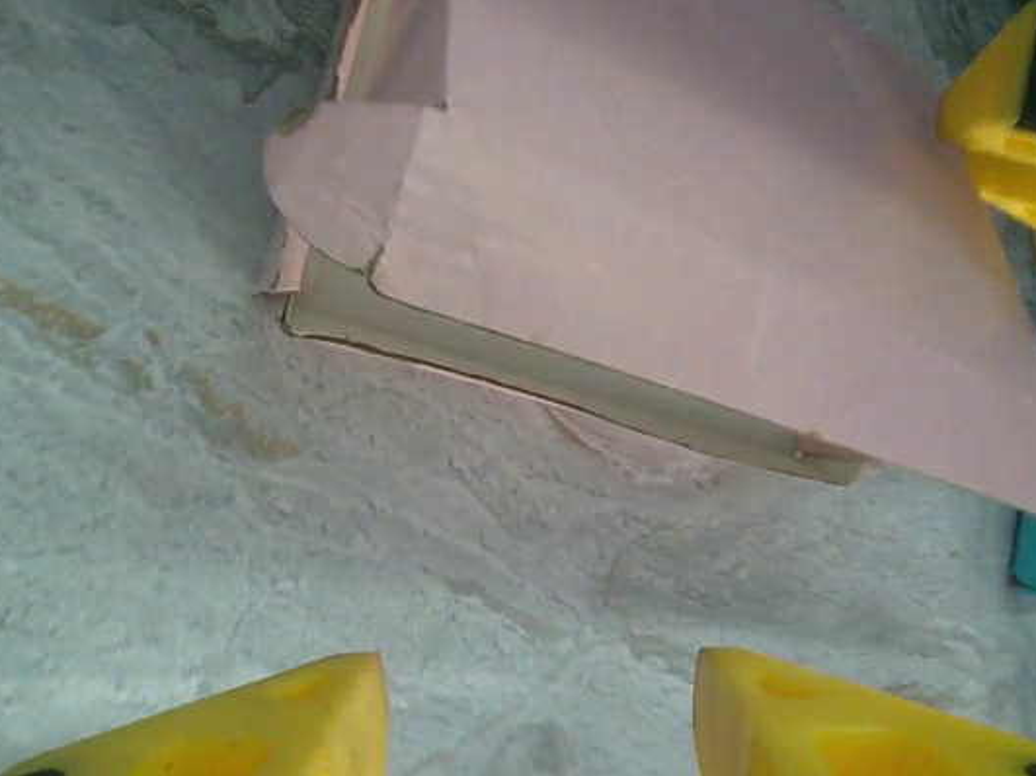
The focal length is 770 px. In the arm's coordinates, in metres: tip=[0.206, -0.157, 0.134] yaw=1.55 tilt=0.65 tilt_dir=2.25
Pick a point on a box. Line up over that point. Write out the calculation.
Box: at (713, 231)
Going straight down, the gripper lands at: (298, 522)
Error right in the image: about 0.052 m
Error up in the image: about 0.064 m
Image right, in the arm's axes = (cos(yaw), sin(yaw)) = (cos(1.55), sin(1.55)) = (0.021, 1.000)
Image up, in the arm's axes = (-sin(yaw), cos(yaw)) = (-1.000, 0.021)
Move = error right * image right + error up * image up = 0.052 * (0.021, 1.000) + 0.064 * (-1.000, 0.021) = (-0.063, 0.053) m
Target = tip + move = (0.206, -0.157) + (-0.063, 0.053) = (0.143, -0.104) m
Length of the move = sqrt((-0.063)^2 + 0.053^2) = 0.082 m
Lined up before moving (within 0.02 m)? 0.082 >= 0.02, so no
